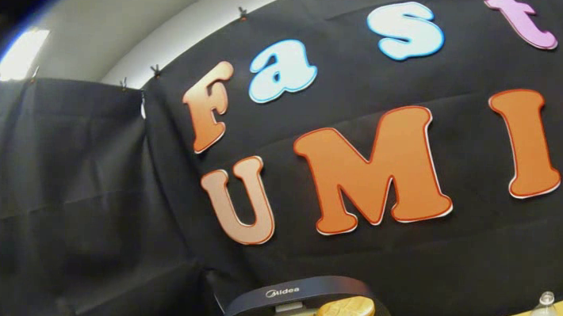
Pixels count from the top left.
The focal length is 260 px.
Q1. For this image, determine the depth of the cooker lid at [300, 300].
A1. 21.1 centimetres

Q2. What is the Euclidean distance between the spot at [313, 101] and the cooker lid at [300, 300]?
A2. 58.5 centimetres

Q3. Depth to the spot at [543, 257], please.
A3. 32.6 centimetres

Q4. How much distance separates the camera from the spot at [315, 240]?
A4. 67.0 centimetres

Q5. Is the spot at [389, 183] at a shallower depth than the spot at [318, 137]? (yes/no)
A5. yes

